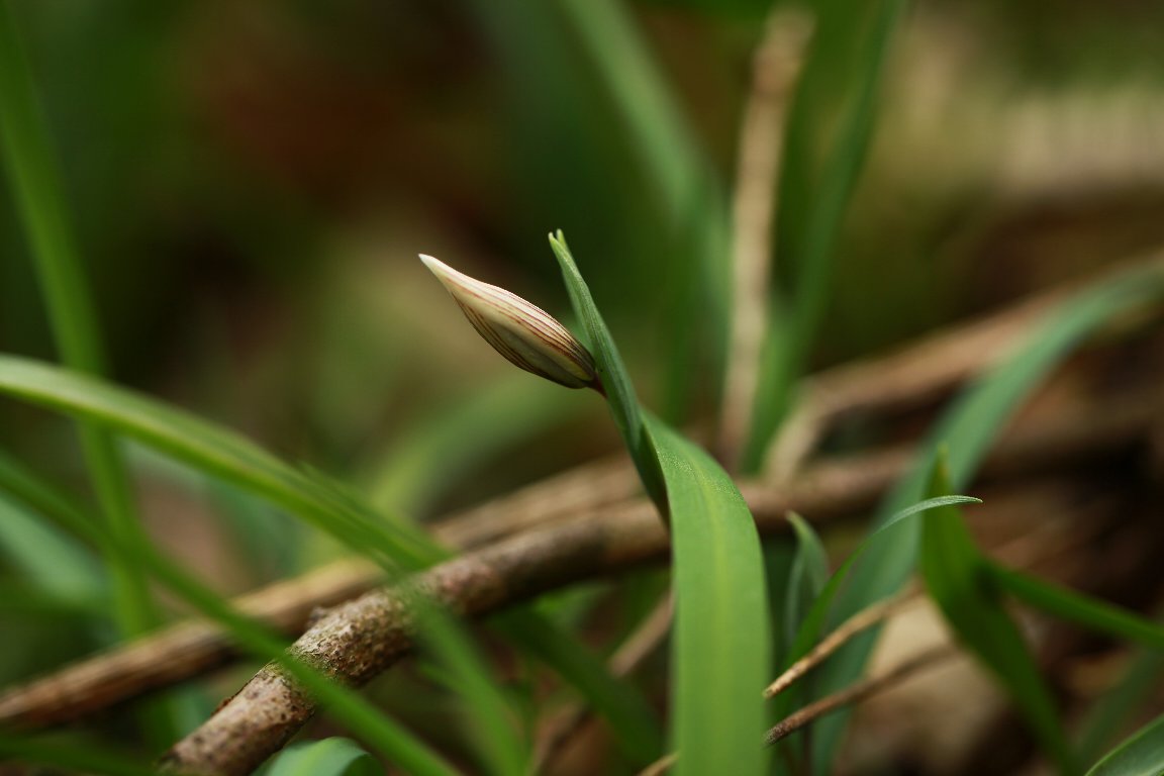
- the brown branch at (858, 691) depth: 15.7 cm
- deeper object, the spot at (60, 265) vs the spot at (529, 329): the spot at (60, 265)
- measured depth of the spot at (256, 467): 15.1 cm
- measured depth of the bud sheath: 13.3 cm
- depth diff the spot at (628, 536) - the narrow grass blade at (612, 376): 3.7 cm
- spatial distance the narrow grass blade at (612, 376) to the brown branch at (858, 691): 4.7 cm
